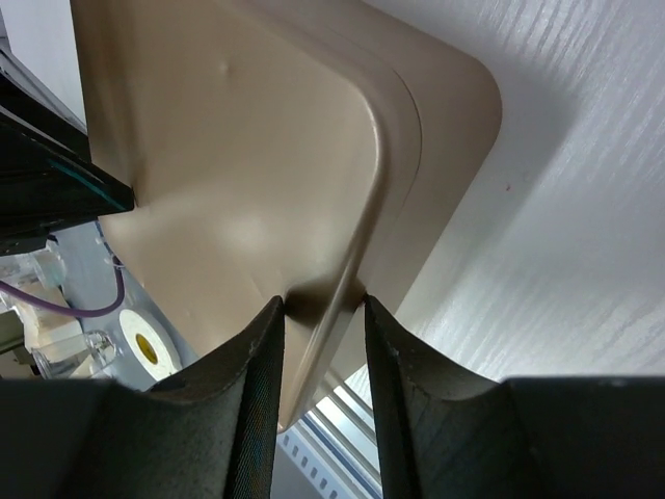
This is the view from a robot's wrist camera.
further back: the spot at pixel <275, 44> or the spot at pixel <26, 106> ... spot at pixel <26, 106>
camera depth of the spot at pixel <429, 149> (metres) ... 0.112
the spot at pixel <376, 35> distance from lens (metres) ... 0.123
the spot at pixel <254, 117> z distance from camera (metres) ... 0.125
